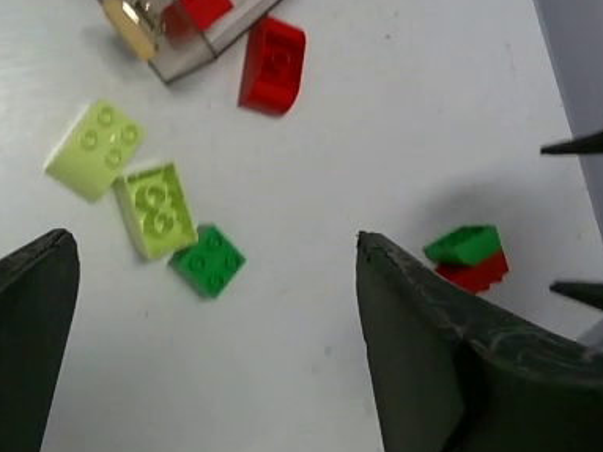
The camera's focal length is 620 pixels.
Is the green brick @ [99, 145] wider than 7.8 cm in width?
no
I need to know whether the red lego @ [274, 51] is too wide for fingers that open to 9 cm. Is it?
no
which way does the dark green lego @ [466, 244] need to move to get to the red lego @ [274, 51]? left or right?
left
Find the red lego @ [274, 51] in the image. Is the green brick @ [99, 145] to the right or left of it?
left
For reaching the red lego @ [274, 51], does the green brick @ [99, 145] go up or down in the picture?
up
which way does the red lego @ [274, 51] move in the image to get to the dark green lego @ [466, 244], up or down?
down
